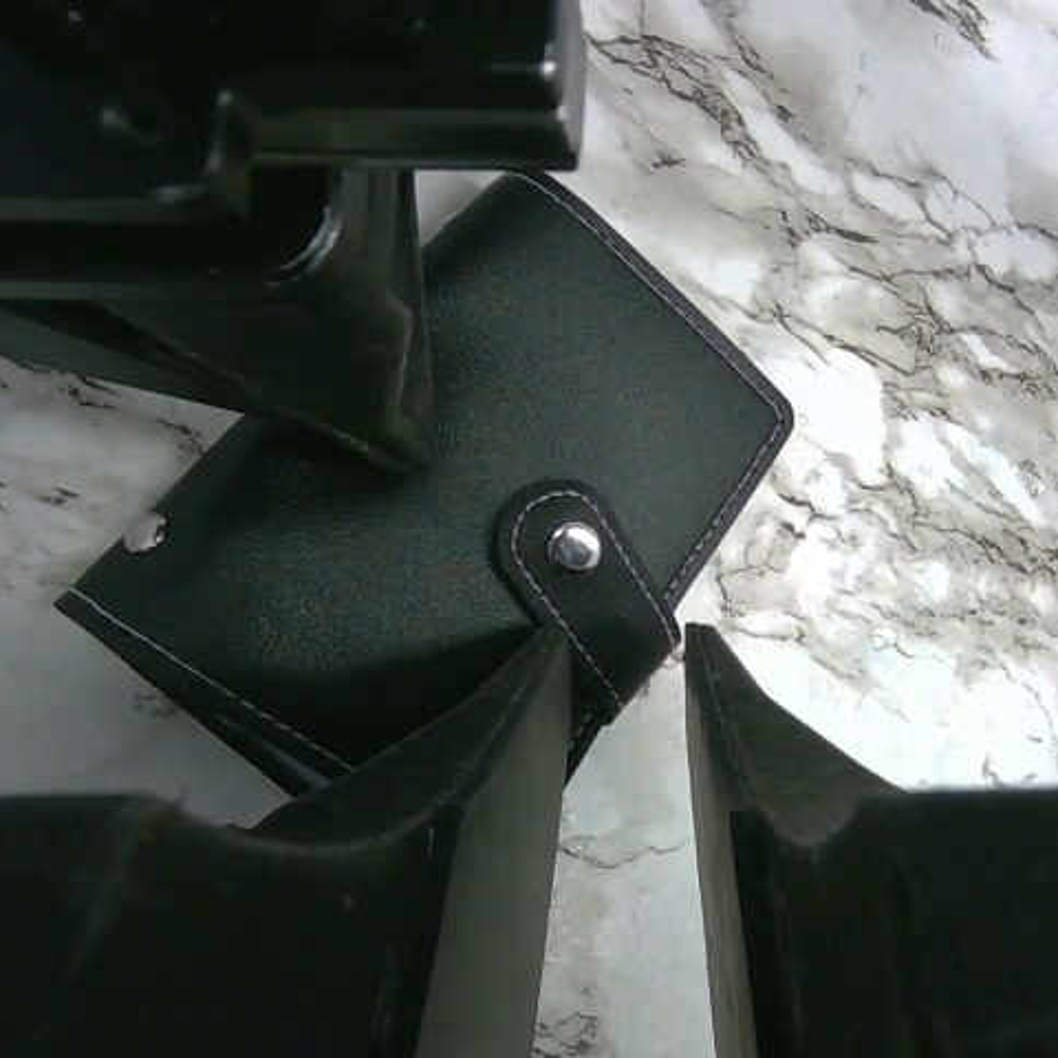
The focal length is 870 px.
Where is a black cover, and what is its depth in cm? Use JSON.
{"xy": [309, 574], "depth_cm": 13.3}
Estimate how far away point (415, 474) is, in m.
0.14
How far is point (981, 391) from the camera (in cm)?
23.0
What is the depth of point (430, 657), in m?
0.14
